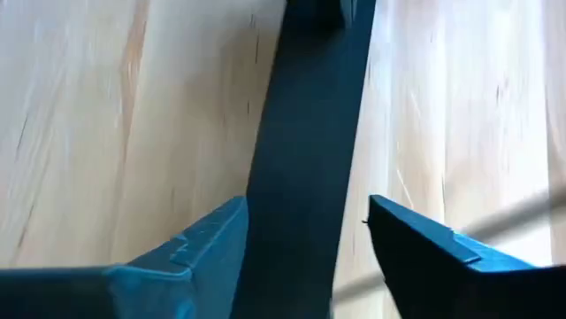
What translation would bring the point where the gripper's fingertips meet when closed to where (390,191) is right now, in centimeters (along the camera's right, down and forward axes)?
(6.2, 0.3, 8.8)

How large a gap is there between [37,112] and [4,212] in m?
0.06

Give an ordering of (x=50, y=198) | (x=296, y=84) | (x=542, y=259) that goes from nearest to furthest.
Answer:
(x=296, y=84)
(x=50, y=198)
(x=542, y=259)

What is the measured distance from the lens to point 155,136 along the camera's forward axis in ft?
0.59

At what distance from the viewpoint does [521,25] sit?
0.23 meters

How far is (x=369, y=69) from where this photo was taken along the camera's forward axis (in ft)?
0.67

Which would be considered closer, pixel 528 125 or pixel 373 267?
pixel 373 267

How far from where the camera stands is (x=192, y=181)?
0.595ft

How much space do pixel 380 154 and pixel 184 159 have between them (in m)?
0.13

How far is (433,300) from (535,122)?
0.23m

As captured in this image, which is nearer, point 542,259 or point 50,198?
point 50,198

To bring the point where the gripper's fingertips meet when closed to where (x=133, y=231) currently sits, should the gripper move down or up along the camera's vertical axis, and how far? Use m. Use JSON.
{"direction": "down", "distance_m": 0.024}

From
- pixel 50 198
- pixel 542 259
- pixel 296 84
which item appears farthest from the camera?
pixel 542 259

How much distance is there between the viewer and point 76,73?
0.18 m

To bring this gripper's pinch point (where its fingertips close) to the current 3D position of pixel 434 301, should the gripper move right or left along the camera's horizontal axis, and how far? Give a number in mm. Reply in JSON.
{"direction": "right", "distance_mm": 25}

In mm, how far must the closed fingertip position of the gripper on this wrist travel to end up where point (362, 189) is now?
96

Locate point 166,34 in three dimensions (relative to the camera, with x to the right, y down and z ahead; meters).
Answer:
(-0.078, -0.084, 0.190)

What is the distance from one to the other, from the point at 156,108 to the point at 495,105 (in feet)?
0.80

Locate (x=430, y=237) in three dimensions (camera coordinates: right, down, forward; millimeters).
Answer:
(36, 19, 71)

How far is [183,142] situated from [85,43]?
0.09 m

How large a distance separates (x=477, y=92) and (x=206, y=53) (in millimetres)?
200

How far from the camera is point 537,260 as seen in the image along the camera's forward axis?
0.21 meters

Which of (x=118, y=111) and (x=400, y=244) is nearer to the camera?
(x=400, y=244)

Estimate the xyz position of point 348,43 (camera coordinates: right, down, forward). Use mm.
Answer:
(31, -56, 138)

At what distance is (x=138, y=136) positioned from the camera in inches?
7.09

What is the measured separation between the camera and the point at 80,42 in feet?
0.60

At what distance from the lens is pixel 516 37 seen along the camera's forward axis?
0.741 feet
